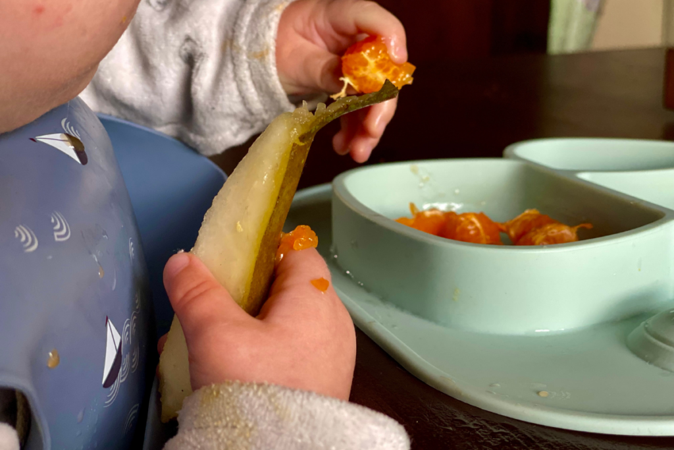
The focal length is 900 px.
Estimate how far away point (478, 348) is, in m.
0.239
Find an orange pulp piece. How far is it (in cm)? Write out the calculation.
Pixel: (372, 67)
Edges: (341, 66), (415, 68)
Size in the image = √((415 - 341)² + (68 - 66)²) = 74 px
Real size ≈ 2.4 cm
Distance = focal length × real size / size in the image = 900 × 2.4 / 74 = 29.2 cm
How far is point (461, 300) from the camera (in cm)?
25.0
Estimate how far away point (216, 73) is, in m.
0.334
